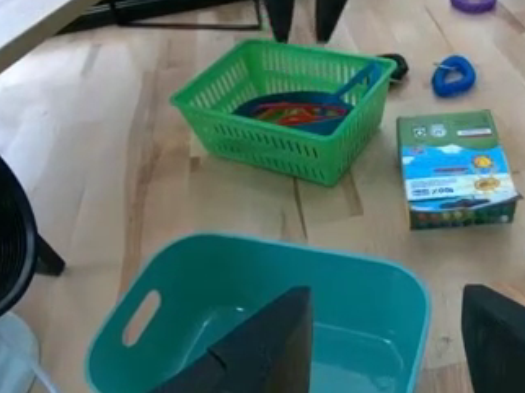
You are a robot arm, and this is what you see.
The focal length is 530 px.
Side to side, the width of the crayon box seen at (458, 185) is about 2.8 in.
